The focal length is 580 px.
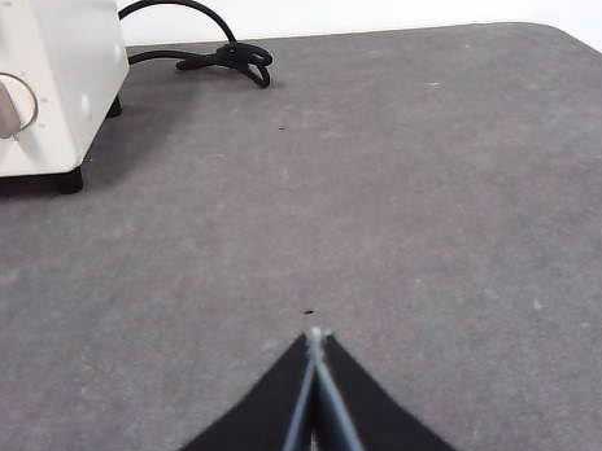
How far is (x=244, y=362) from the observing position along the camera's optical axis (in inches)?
11.27

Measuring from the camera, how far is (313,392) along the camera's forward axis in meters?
0.110

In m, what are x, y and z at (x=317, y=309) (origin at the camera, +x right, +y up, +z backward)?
(0.009, -0.046, -0.316)

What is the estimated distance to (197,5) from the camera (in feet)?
1.857

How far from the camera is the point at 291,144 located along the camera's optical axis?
49.0 cm

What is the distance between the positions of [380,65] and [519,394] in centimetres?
46.4

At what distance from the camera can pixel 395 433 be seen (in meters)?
0.085

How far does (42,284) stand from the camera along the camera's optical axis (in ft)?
1.124

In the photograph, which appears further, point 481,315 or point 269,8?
point 269,8

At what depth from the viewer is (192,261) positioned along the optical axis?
357 mm

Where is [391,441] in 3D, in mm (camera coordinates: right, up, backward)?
(13, -31, -83)

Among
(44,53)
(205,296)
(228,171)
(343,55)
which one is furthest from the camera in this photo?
(343,55)

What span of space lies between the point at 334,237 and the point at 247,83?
301mm

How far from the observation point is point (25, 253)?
370 mm

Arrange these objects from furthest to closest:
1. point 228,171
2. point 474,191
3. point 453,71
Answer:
1. point 453,71
2. point 228,171
3. point 474,191

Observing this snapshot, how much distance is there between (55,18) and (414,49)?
0.433 metres

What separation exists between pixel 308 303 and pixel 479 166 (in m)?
0.202

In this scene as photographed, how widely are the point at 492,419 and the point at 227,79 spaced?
0.476 meters

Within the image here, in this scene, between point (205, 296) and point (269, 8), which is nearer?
point (205, 296)

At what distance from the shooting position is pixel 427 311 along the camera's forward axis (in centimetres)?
31.1

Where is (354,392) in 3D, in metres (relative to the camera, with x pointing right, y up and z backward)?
(0.009, -0.028, -0.099)

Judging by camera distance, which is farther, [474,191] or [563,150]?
[563,150]

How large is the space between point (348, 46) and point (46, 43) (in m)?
0.427
